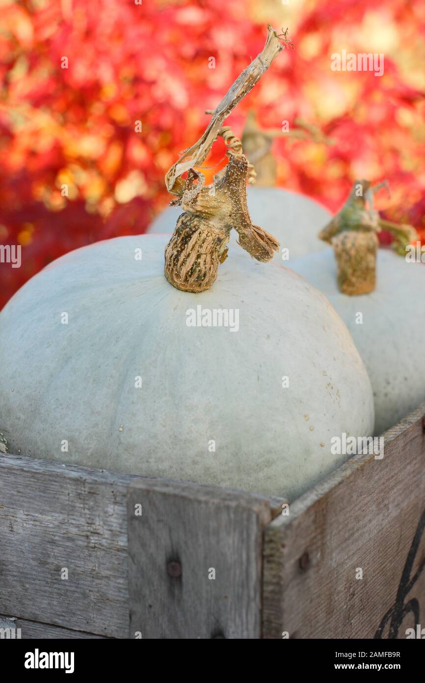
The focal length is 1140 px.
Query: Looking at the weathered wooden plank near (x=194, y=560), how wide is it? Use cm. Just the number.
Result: 8.4
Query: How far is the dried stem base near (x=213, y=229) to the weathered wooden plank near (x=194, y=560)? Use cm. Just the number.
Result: 23.7
